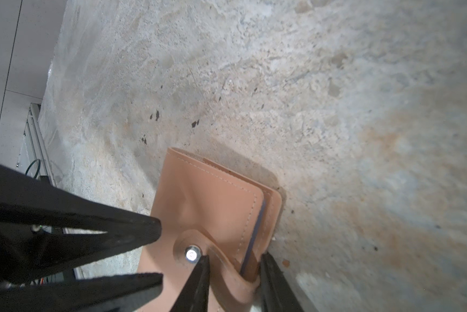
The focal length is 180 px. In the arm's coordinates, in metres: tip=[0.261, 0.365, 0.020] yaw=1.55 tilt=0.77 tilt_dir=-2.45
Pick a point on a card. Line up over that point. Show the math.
Card: at (255, 232)
Going straight down, the gripper lands at: (236, 264)
Error right in the picture ≈ 0.009 m
Error up in the picture ≈ 0.015 m
Picture right, in the arm's axes = (cos(yaw), sin(yaw)) = (cos(1.55), sin(1.55)) = (0.021, 1.000)
Picture up, in the arm's axes = (-sin(yaw), cos(yaw)) = (-1.000, 0.021)
Move = error right × picture right + error up × picture up = 0.009 × (0.021, 1.000) + 0.015 × (-1.000, 0.021) = (-0.015, 0.009) m
Target = tip + move = (0.261, 0.365) + (-0.015, 0.009) = (0.246, 0.374) m
Length of the move = √((-0.015)² + 0.009²) = 0.017 m
Already lined up (within 0.02 m)? 0.017 < 0.02, so yes
